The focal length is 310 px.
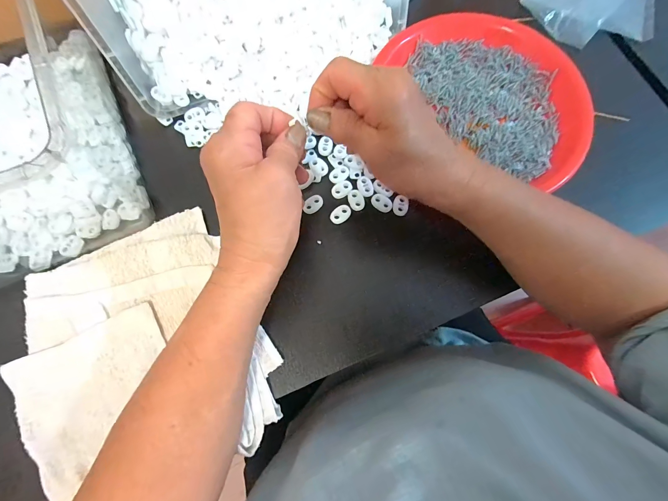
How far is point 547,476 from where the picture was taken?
167mm

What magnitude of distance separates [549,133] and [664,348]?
228 mm

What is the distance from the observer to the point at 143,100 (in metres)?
0.32

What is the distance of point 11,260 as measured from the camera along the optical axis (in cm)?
29.5

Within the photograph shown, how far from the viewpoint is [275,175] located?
0.627ft

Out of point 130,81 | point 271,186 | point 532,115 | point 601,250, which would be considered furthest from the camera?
point 532,115

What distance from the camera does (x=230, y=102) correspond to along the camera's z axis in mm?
334

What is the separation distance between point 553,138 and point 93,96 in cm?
49.2

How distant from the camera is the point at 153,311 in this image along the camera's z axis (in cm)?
27.7

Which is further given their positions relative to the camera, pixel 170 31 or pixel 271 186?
pixel 170 31

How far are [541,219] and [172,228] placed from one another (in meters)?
0.32

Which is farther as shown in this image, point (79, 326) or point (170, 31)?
point (170, 31)

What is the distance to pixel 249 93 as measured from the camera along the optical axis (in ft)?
1.09

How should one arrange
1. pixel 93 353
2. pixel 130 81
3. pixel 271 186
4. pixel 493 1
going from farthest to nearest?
pixel 493 1 → pixel 130 81 → pixel 93 353 → pixel 271 186

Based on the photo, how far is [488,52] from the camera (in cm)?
35.7

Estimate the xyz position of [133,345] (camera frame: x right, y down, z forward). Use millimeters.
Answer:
(-173, 82, 267)

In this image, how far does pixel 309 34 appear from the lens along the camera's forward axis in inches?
13.09

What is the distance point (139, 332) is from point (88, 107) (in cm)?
24.5

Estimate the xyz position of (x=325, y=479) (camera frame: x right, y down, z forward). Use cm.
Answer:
(-0.6, 16.6, 22.3)

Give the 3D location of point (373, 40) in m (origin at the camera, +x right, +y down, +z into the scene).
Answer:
(0.045, -0.237, 0.348)

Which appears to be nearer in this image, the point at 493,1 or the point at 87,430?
the point at 87,430

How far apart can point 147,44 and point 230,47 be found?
82mm

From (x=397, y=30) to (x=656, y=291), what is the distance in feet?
1.14
